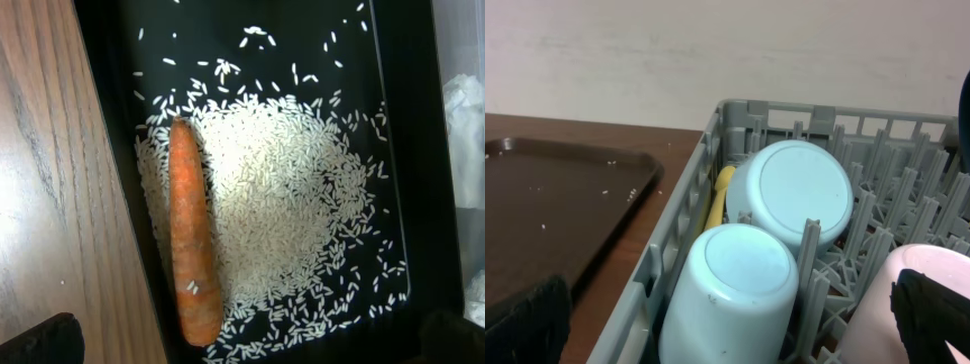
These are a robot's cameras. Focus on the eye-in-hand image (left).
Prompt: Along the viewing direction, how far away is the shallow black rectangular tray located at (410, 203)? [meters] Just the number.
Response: 0.253

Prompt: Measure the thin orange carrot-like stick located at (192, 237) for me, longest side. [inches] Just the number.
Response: 5.1

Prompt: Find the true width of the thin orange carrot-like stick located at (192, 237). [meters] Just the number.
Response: 0.023

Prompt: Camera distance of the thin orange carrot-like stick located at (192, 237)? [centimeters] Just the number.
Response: 20.3

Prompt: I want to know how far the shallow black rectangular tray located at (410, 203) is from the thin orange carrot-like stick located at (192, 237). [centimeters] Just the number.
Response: 15.3

